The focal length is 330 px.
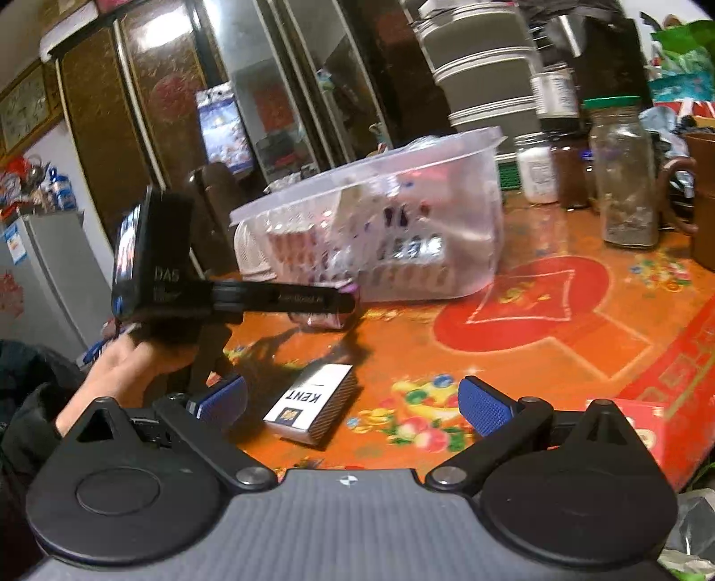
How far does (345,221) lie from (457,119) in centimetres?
47.5

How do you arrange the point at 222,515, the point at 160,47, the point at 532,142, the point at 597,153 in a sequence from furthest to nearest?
the point at 160,47
the point at 532,142
the point at 597,153
the point at 222,515

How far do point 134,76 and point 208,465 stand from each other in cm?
147.9

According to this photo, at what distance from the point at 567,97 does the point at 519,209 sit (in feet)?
0.63

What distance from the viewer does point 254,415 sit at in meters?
0.23

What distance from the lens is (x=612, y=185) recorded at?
224 mm

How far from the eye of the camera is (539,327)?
20.5cm

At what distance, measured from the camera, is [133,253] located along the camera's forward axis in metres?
0.15

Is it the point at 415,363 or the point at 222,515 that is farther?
the point at 415,363

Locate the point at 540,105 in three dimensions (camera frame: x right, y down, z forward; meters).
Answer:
(0.265, -0.275, 0.358)

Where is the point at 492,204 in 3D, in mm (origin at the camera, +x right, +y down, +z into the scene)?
(122, -84, 269)

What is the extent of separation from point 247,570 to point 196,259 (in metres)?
1.34

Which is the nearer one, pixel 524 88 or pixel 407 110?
pixel 524 88

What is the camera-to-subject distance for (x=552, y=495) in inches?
1.72

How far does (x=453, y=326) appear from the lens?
0.25 m

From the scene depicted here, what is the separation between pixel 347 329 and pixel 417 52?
1407 mm

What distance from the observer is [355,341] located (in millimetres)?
278

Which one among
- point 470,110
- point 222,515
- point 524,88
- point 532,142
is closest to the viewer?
point 222,515

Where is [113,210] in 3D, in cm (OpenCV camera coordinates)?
(-95.6, -35.0, 102.8)

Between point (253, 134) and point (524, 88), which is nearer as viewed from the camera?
point (524, 88)

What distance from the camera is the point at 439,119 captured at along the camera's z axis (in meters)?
1.25

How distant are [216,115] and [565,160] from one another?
1129 millimetres

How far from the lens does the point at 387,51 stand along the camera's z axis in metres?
1.10
